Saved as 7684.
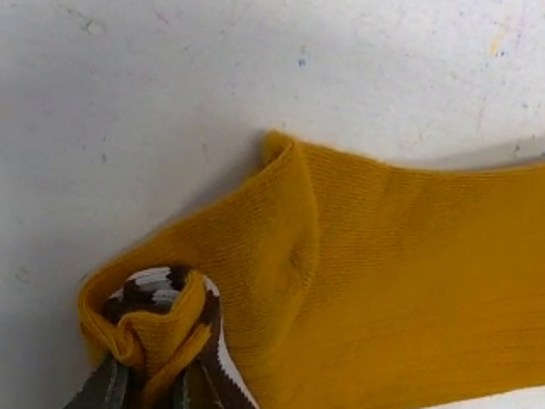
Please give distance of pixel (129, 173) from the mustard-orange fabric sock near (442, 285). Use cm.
12.6 cm

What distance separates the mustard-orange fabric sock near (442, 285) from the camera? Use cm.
23.2 cm

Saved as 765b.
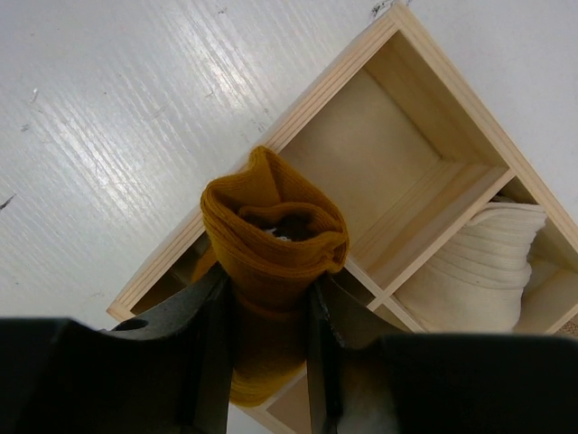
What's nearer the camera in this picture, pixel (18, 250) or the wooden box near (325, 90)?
the wooden box near (325, 90)

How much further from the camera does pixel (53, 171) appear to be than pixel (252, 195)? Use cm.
4.9 cm

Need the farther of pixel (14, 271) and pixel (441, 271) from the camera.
pixel (14, 271)

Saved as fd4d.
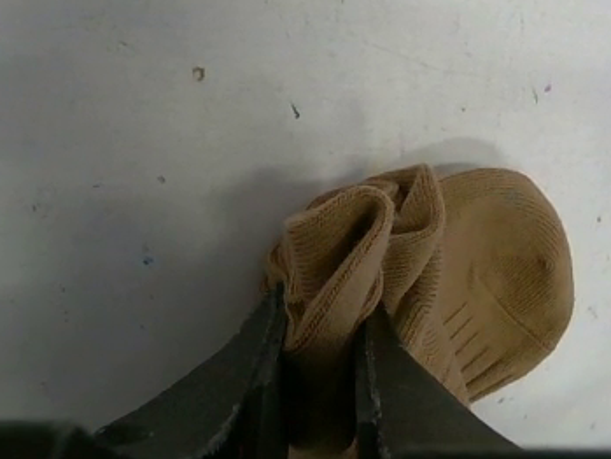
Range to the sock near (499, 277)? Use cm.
19.9 cm

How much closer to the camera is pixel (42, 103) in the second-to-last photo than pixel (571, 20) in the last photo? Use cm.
4.7 cm

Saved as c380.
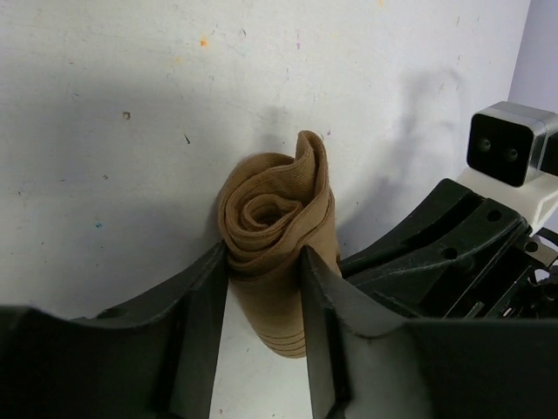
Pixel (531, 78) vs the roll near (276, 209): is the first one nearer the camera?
no

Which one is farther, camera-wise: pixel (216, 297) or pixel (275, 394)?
pixel (275, 394)

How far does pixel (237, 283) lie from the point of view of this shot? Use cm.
14.6 cm

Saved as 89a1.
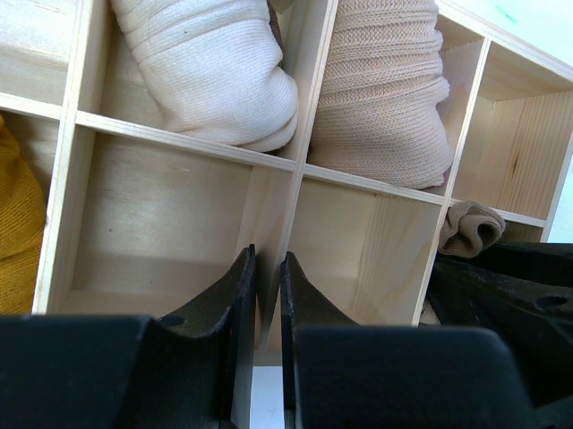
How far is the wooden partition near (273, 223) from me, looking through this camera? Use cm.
13.6 cm

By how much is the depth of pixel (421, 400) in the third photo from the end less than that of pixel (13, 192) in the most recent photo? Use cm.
3.7 cm

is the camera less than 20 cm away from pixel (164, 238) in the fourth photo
yes

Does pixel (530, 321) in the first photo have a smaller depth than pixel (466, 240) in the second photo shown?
no

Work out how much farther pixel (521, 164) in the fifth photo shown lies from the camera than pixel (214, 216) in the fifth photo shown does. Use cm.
3.1 cm

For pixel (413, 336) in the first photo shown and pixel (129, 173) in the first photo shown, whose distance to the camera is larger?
pixel (413, 336) in the first photo shown

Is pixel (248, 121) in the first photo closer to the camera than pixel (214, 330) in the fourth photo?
no

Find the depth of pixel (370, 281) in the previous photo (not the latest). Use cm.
17.5 cm

